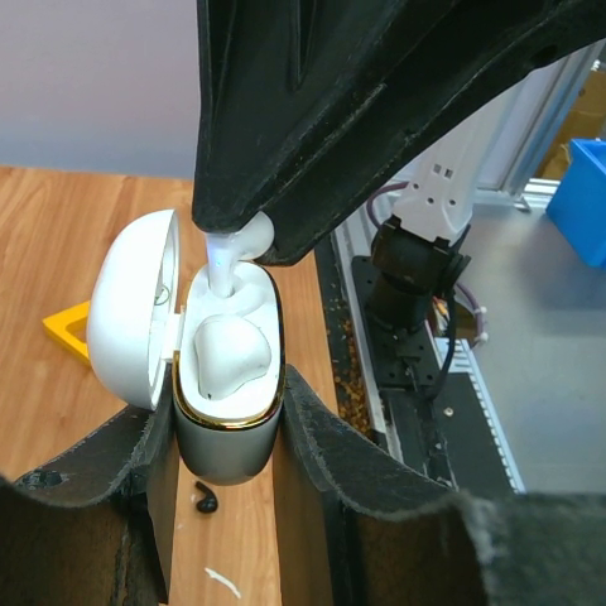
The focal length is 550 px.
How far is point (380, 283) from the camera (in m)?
0.591
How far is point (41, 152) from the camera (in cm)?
82.3
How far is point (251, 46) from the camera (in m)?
0.118
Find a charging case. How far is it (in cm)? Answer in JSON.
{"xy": [222, 333], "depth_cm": 10.7}
